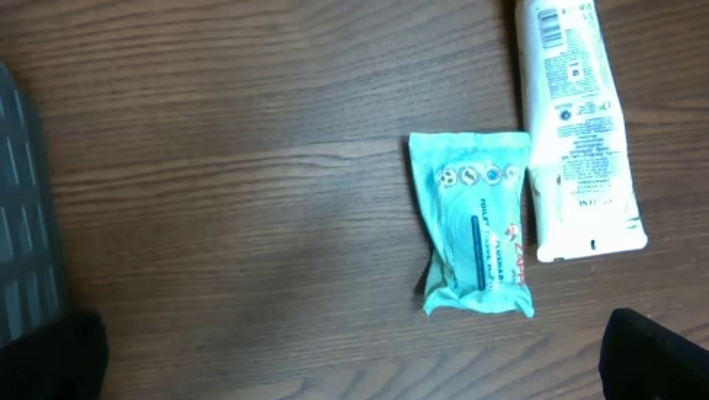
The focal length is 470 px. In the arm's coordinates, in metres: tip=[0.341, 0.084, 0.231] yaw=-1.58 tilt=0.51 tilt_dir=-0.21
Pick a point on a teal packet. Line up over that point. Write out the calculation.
Teal packet: pixel (468, 165)
Going straight down, the gripper lands at: (307, 230)
Offset right in the image: about 0.109 m
Offset up in the image: about 0.046 m
Image right, in the arm's axes = (cos(yaw), sin(yaw)) = (cos(-1.58), sin(-1.58)) = (-0.009, -1.000)
Image up, in the arm's axes = (-sin(yaw), cos(yaw)) = (1.000, -0.009)
Move = offset right * image right + offset up * image up = 0.109 * (-0.009, -1.000) + 0.046 * (1.000, -0.009) = (0.045, -0.109) m
Goal = tip + move = (0.341, 0.084) + (0.045, -0.109) = (0.386, -0.025) m
Length of the move = sqrt(0.045^2 + (-0.109)^2) = 0.118 m
Lined up already (within 0.02 m)? 0.118 >= 0.02, so no
